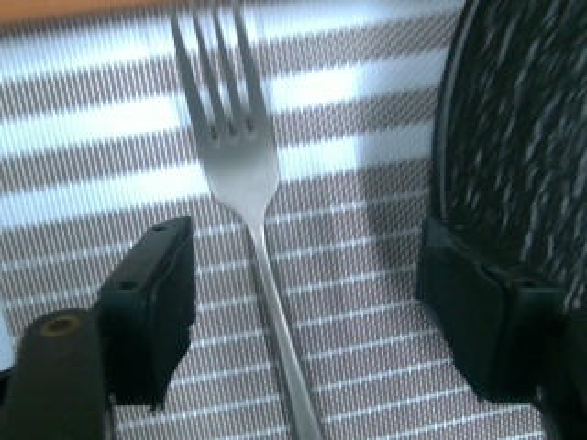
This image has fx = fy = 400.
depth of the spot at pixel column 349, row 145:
13.6 centimeters
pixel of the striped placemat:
column 66, row 184
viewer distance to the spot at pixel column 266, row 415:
14.8 centimeters
